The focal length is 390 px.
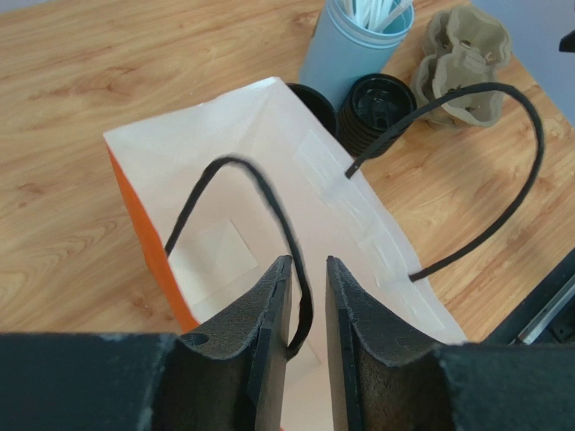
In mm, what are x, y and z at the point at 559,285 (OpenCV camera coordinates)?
(421, 109, 573)

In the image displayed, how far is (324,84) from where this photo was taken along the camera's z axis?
539mm

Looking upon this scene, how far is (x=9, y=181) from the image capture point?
1.475 feet

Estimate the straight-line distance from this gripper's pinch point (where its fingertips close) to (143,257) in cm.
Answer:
35.0

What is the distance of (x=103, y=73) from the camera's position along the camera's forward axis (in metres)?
0.519

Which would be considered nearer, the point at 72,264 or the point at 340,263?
the point at 340,263

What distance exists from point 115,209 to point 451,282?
17.62 inches

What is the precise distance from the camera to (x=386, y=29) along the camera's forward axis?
0.505m

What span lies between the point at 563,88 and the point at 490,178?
0.930 feet

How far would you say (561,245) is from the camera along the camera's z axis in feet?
1.955

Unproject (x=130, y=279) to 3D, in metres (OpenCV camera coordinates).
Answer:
(-0.175, 0.072, 0.443)

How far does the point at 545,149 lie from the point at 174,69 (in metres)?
0.629

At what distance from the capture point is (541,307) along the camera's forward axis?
21.84 inches

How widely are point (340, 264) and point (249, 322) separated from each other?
56 mm

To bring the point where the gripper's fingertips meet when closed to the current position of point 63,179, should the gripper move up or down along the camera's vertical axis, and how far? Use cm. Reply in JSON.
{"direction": "up", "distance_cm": 6.2}

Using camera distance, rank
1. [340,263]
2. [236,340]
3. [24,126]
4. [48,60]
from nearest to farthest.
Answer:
[236,340] → [340,263] → [24,126] → [48,60]

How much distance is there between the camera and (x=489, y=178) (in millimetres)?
607

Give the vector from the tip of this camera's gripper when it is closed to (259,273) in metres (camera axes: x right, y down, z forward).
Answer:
(-0.041, 0.050, 0.326)

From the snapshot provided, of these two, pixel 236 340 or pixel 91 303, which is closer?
pixel 236 340

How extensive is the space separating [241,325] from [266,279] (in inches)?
1.36

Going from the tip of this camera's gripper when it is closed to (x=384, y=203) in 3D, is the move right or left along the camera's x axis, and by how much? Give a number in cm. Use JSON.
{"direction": "right", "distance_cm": 13.1}

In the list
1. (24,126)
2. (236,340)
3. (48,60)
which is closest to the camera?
(236,340)

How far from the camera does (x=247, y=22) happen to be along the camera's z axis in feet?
1.972

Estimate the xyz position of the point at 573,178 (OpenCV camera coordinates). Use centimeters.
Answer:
(50.4, -6.5, 65.2)

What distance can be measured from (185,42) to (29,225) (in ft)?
1.044

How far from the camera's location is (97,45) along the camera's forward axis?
53.0 cm

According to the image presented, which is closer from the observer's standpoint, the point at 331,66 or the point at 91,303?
the point at 91,303
